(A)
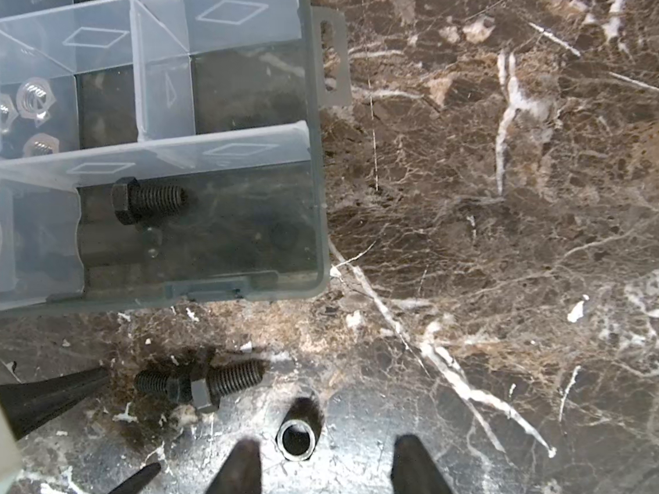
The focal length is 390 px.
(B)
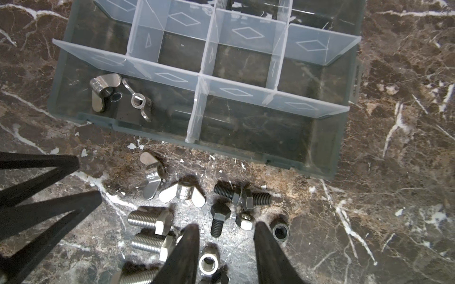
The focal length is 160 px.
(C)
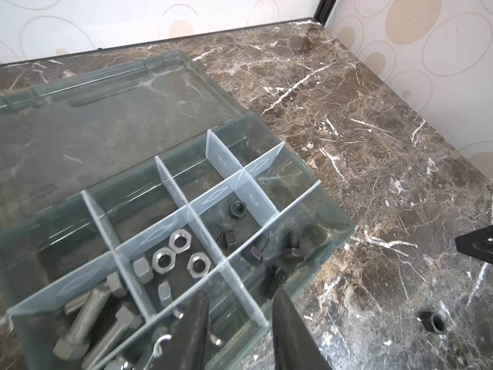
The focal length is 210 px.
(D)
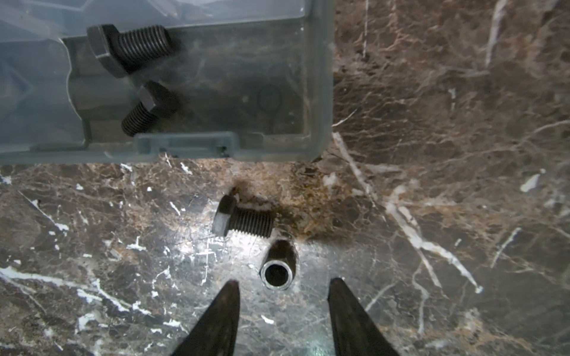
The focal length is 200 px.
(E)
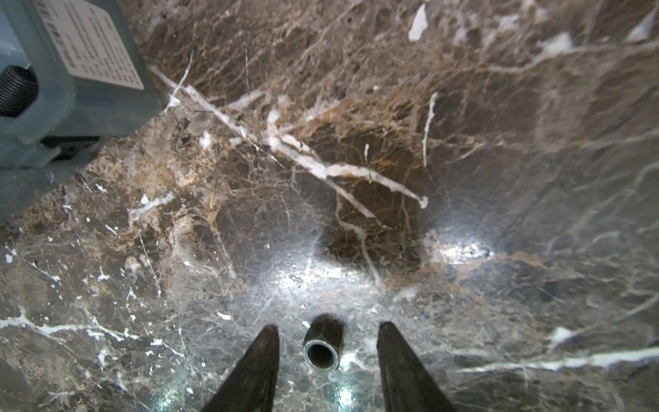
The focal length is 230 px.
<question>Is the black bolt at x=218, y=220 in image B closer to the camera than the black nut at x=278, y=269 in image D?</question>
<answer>No.</answer>
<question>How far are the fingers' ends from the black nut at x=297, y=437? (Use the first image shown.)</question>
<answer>122 mm.</answer>
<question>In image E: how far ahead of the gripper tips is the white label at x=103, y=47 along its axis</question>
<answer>54 mm.</answer>
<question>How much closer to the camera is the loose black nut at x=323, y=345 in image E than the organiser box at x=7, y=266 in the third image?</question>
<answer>48 mm.</answer>
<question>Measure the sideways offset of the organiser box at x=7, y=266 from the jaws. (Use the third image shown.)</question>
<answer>Left by 192 mm.</answer>
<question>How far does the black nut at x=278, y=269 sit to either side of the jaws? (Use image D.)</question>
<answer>Left by 4 mm.</answer>
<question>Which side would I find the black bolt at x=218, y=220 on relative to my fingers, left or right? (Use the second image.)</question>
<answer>Left.</answer>
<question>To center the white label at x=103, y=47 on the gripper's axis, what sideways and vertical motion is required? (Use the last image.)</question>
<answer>Left by 98 mm and up by 100 mm.</answer>
